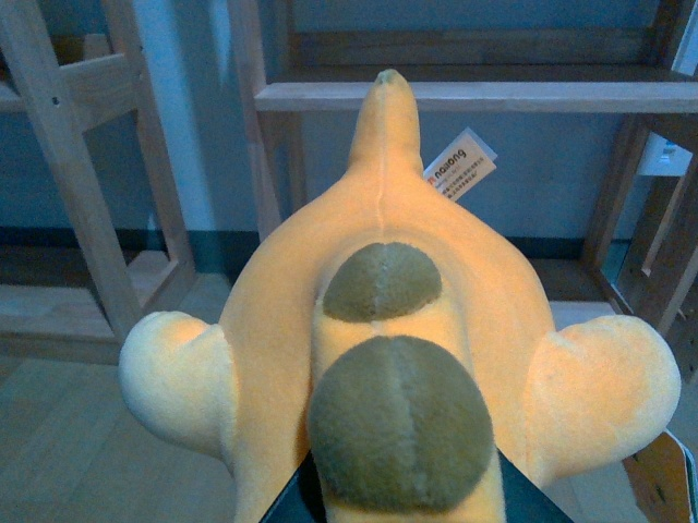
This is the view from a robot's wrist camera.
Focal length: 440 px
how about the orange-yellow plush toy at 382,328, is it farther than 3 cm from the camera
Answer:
yes
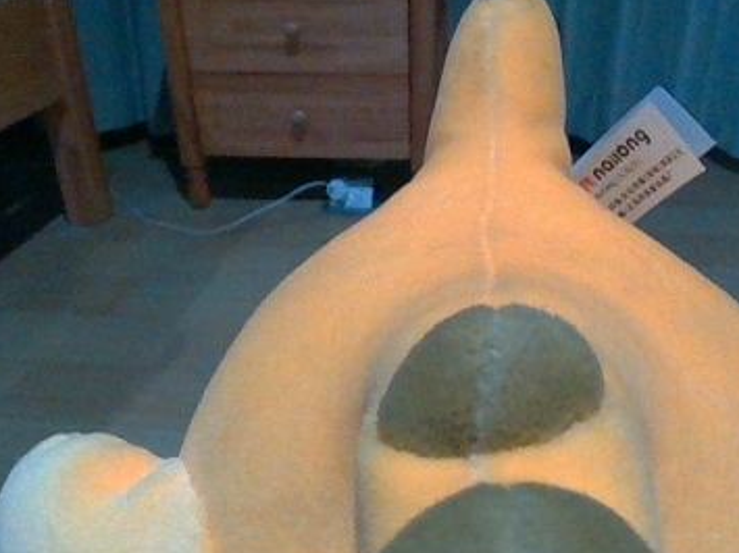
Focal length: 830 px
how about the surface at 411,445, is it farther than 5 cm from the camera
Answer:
yes
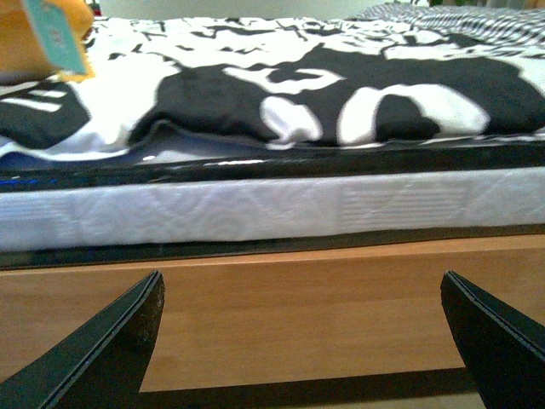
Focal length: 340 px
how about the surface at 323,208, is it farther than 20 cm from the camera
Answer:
yes
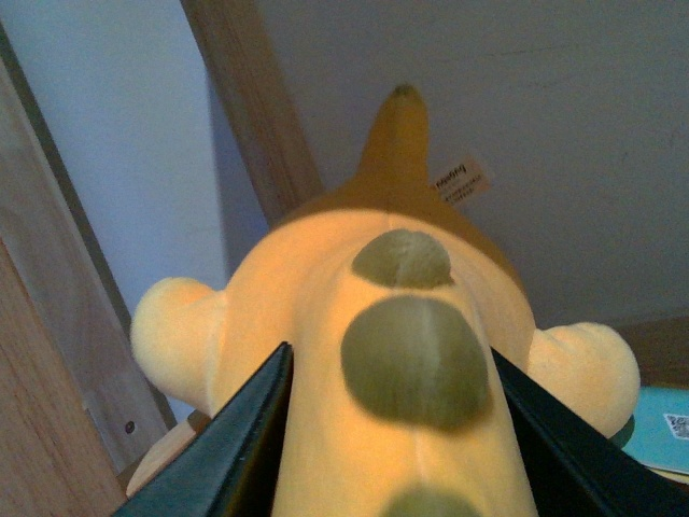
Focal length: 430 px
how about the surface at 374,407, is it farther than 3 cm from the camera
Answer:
yes
